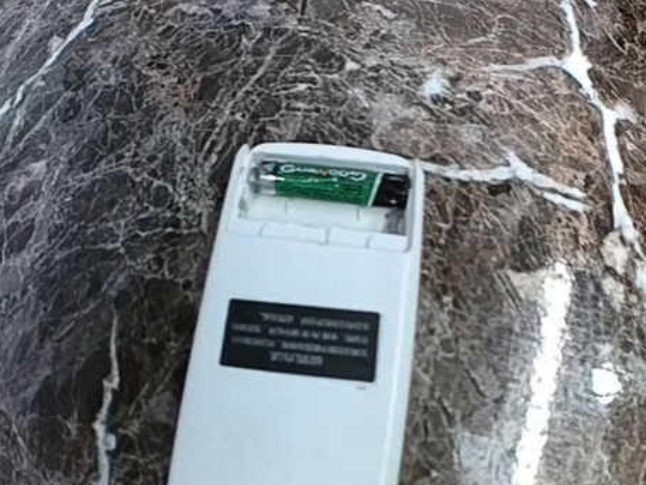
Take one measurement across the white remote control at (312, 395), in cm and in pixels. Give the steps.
Real span ~ 5.3 cm
Edge pixels: (186, 376), (407, 410)
Span in pixels = sqrt((407 - 186)**2 + (410 - 376)**2) = 224 px
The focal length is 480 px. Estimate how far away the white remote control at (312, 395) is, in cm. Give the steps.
Distance from the camera = focal length * real span / span in pixels = 480 * 5.3 / 224 = 11.4 cm
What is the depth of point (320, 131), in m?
0.15
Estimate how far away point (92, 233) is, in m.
0.15
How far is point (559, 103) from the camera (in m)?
0.15
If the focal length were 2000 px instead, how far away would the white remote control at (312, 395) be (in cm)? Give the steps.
Distance from the camera = focal length * real span / span in pixels = 2000 * 5.3 / 224 = 47.3 cm
